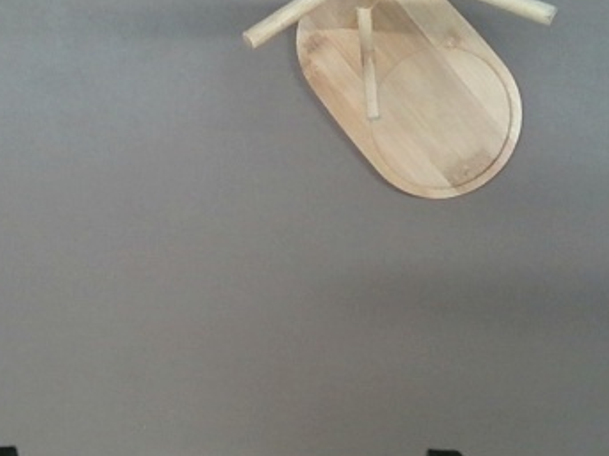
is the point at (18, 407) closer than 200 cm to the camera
Yes.
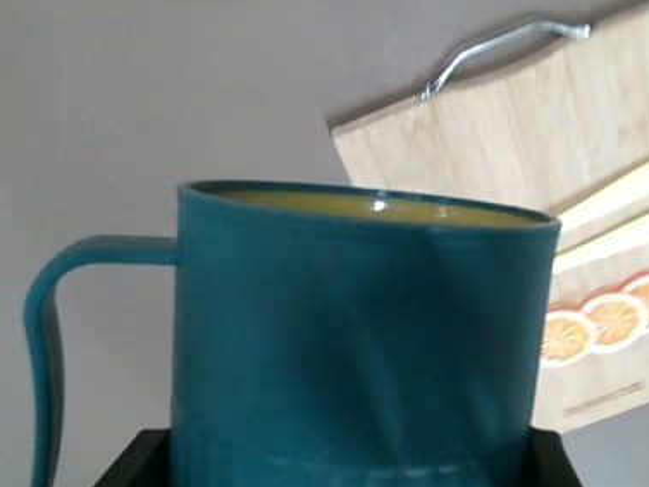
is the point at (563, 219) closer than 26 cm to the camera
No.
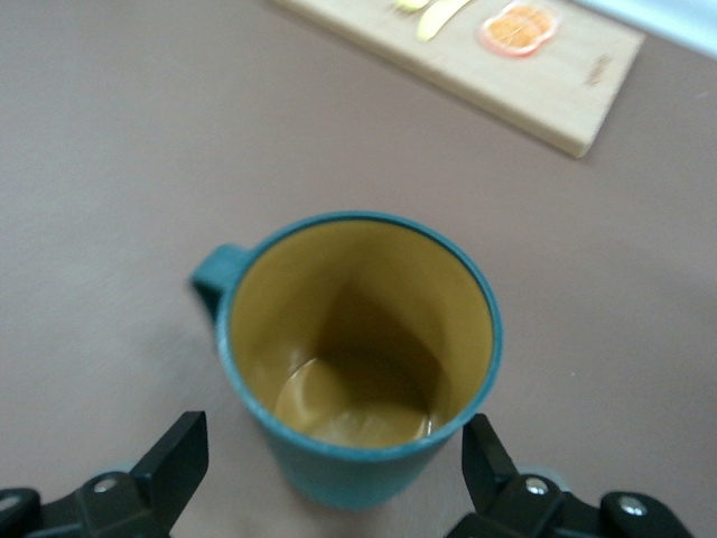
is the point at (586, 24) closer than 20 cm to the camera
No.
